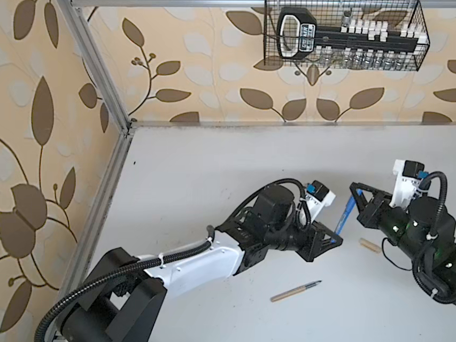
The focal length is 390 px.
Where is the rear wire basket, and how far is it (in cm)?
(341, 23), 82.2 cm
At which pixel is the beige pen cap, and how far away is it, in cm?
(376, 248), 95.0 cm
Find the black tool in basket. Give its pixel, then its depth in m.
(300, 35), 0.847 m
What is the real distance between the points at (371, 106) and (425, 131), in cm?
18.8
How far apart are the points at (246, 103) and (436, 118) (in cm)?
59.7
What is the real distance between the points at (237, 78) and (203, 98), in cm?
13.0
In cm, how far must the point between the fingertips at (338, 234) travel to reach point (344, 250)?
3.4
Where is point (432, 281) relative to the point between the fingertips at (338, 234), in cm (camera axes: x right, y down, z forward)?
12.2, 3.7, -20.5
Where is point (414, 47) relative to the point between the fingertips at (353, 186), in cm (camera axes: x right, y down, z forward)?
14.1, -29.6, 5.2
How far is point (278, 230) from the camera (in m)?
0.70
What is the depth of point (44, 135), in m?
0.90
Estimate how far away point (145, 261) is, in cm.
49.9
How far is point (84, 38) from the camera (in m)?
1.00
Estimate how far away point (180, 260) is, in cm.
53.3
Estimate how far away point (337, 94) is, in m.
1.18
